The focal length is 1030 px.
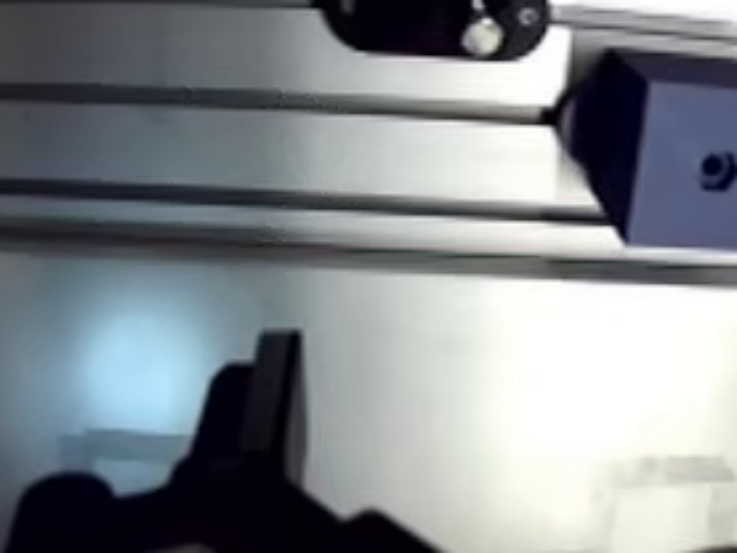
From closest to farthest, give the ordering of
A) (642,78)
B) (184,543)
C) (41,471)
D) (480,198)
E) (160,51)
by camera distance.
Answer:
1. (184,543)
2. (642,78)
3. (160,51)
4. (480,198)
5. (41,471)

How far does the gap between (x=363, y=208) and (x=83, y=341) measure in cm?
16.1

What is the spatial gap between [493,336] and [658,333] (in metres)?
0.088

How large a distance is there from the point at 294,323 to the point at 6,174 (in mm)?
164

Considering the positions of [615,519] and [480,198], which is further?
[615,519]

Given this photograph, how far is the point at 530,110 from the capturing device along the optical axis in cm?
48.8

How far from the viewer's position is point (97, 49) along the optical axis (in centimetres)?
46.6

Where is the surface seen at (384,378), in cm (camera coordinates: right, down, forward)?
(0.8, 5.3, 52.9)

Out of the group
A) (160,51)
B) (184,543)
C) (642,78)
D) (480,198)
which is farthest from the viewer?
(480,198)

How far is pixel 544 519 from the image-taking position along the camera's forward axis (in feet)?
1.870

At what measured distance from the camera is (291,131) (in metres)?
0.485

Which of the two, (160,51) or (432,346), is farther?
(432,346)

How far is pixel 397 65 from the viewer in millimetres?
471

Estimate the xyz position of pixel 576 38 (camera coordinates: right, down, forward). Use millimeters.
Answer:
(98, -112, 466)

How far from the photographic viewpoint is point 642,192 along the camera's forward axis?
1.392 ft

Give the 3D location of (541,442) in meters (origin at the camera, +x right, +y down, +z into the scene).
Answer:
(0.094, 0.091, 0.548)

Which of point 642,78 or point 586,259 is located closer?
point 642,78

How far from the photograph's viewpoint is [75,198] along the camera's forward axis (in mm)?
499

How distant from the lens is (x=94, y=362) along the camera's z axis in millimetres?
522

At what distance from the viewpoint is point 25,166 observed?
489 mm

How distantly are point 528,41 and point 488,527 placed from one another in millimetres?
276

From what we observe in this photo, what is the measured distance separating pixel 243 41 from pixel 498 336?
0.195 metres

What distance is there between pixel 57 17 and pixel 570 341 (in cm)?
30.4
